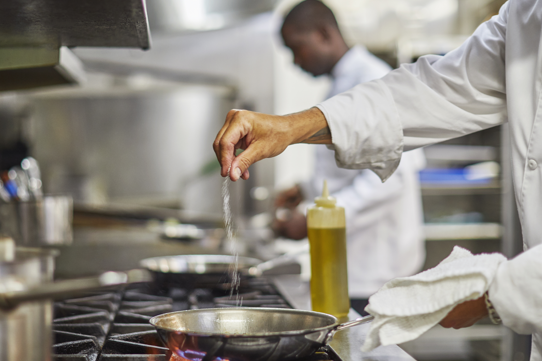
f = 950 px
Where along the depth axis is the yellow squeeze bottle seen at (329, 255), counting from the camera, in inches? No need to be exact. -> 62 in
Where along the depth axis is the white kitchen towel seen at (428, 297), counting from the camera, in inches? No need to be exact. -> 49 in
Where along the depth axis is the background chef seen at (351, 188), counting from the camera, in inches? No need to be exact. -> 106 in
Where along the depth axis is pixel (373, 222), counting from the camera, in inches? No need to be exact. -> 111 in
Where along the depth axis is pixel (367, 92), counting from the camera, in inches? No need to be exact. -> 63 in
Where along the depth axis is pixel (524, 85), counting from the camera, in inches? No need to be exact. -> 61 in
